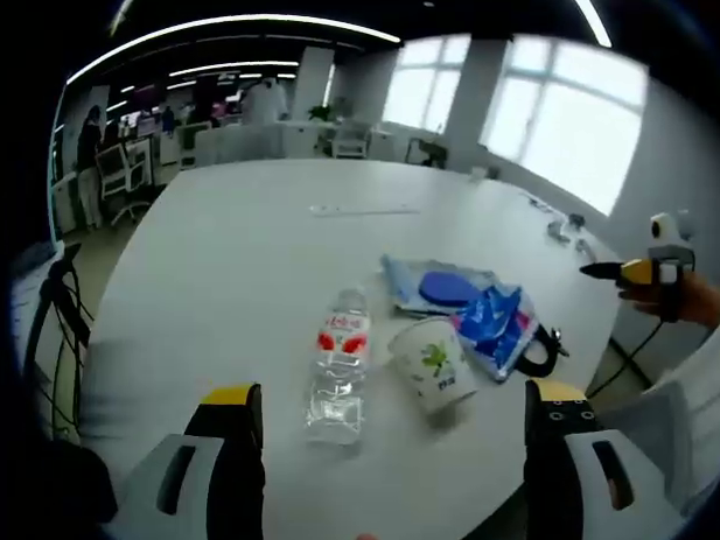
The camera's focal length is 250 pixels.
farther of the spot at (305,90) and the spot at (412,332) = spot at (305,90)
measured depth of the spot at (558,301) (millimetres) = 410
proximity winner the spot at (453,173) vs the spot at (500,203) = spot at (500,203)
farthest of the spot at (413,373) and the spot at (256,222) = spot at (256,222)
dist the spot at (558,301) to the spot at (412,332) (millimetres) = 423
